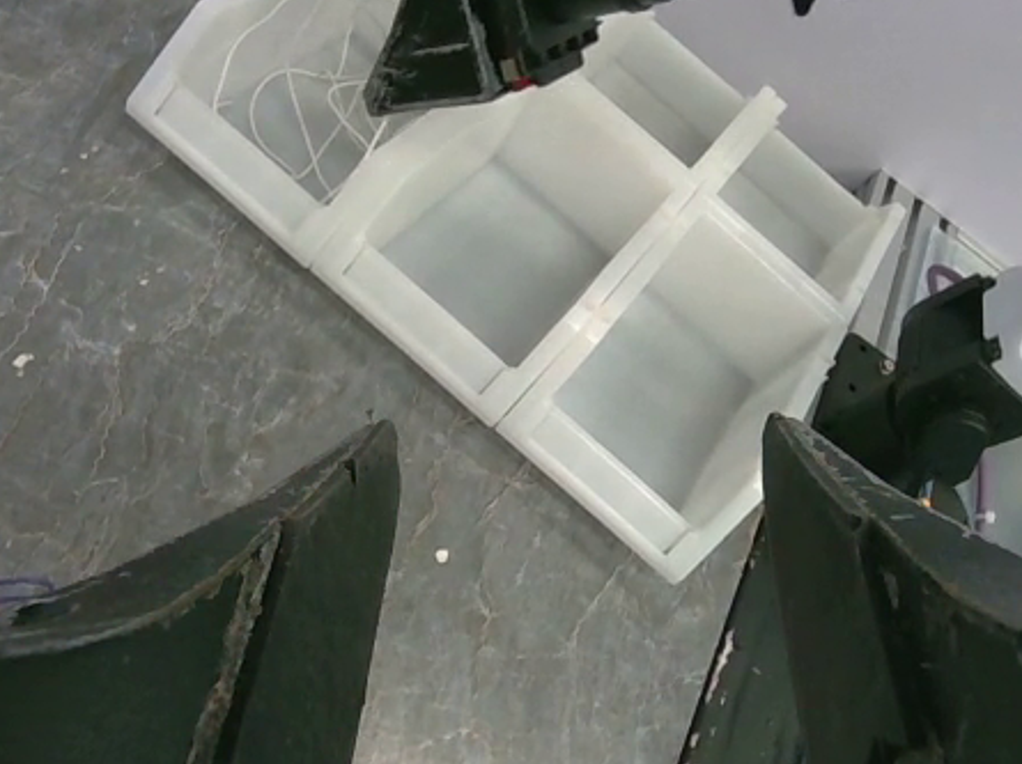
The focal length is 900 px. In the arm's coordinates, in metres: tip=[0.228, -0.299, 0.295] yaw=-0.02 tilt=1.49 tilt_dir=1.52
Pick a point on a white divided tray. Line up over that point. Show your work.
White divided tray: at (664, 301)
Spot straight below the gripper: (290, 746)
Offset right in the image: about 0.182 m
Offset up in the image: about 0.275 m
Image right, in the arm's axes = (cos(yaw), sin(yaw)) = (cos(-0.02), sin(-0.02)) = (1.000, -0.020)
Image up, in the arm's axes = (-sin(yaw), cos(yaw)) = (0.020, 1.000)
Move = offset right * image right + offset up * image up = 0.182 * (1.000, -0.020) + 0.275 * (0.020, 1.000) = (0.188, 0.271) m
New position = tip + move = (0.228, -0.299) + (0.188, 0.271) = (0.416, -0.028) m
Distance to move = sqrt(0.188^2 + 0.271^2) = 0.330 m
Lined up before the move (within 0.02 m)? 0.330 >= 0.02, so no
